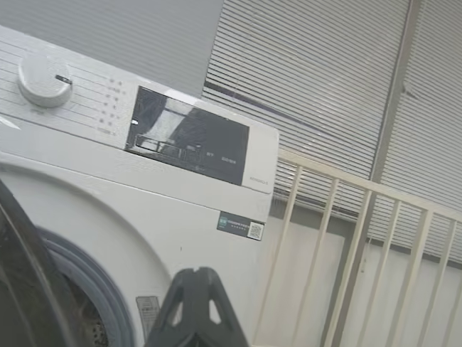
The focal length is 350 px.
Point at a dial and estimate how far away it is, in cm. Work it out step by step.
Pixel: (44, 82)
Opposite edges: (18, 79), (72, 79)
Size in the image = 72 − 18 = 54 px
Physical size ≈ 5.2 cm
Depth = focal length × physical size / size in the image = 350 × 5.2 / 54 = 33.7 cm
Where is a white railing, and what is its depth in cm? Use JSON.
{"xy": [427, 251], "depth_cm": 150.8}
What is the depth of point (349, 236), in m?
1.438
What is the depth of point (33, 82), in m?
0.352
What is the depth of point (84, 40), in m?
1.113
